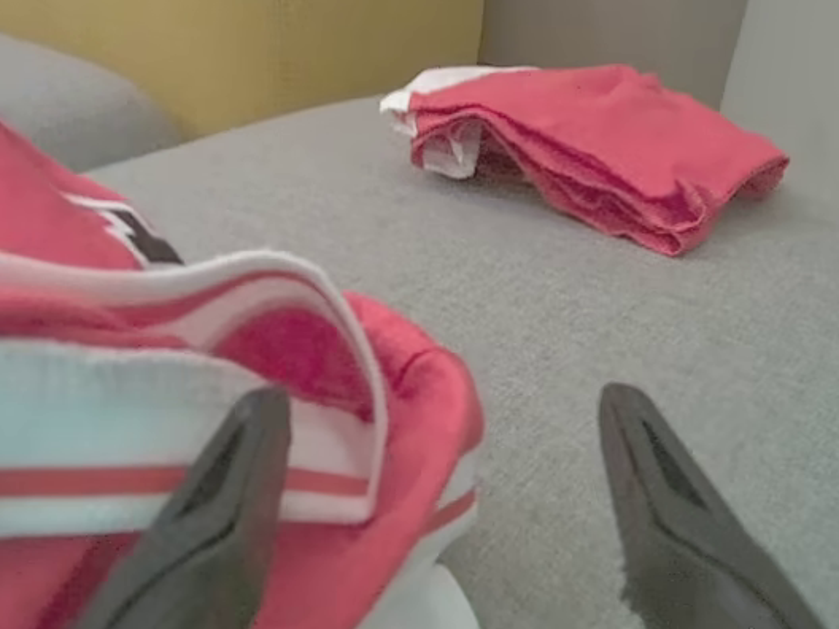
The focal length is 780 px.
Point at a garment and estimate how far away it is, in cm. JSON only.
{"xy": [633, 158], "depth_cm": 32.3}
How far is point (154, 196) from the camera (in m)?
0.319
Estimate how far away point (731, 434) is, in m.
0.215
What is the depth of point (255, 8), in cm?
58.1
